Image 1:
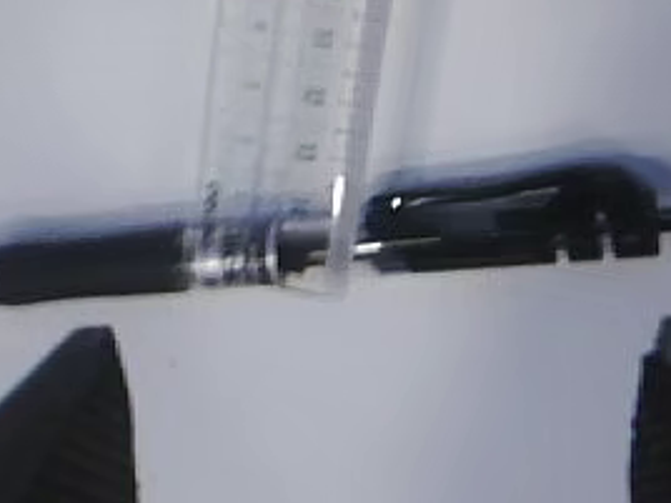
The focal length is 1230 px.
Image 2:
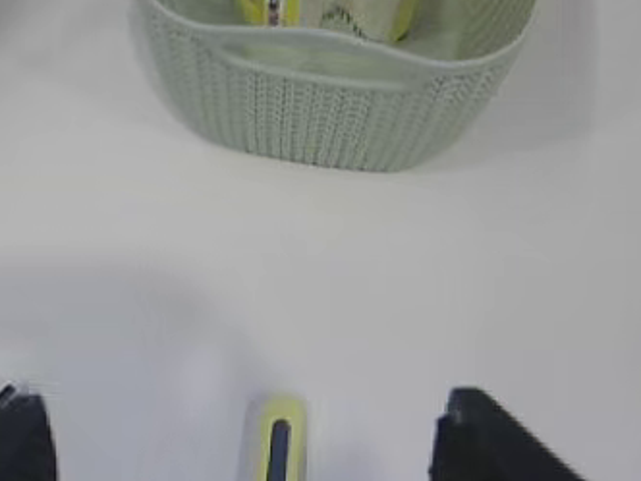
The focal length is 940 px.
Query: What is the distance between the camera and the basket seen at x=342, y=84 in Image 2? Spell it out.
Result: Thirteen inches
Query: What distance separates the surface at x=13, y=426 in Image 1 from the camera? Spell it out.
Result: Four inches
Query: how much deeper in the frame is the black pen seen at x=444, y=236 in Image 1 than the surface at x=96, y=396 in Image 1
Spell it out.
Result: Four inches
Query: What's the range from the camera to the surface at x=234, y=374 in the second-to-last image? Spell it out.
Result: Nine inches
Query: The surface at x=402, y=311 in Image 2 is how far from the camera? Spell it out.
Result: Fifteen inches
